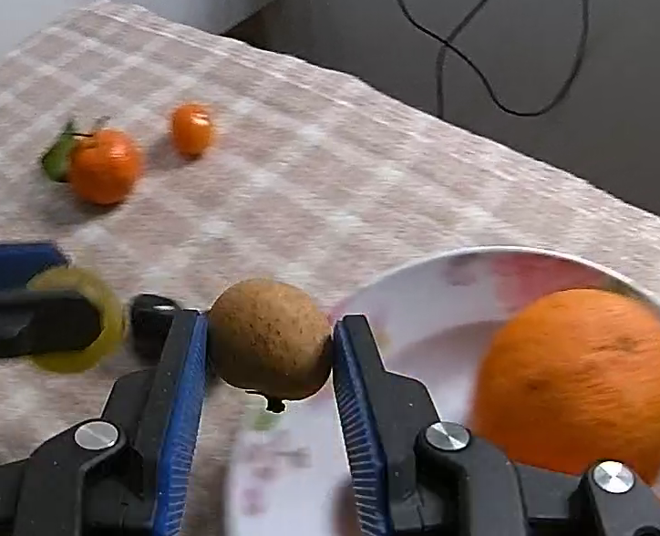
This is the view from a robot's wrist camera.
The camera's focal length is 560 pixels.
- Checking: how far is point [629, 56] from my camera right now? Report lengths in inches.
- ~18.1 in
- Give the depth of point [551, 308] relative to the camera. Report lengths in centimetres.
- ~16.6 cm
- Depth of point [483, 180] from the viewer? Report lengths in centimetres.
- ~28.0 cm
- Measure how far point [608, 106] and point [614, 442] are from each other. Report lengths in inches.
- ~19.0 in
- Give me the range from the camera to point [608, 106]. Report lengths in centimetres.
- ~51.3 cm
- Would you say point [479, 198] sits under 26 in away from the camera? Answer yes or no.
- Yes
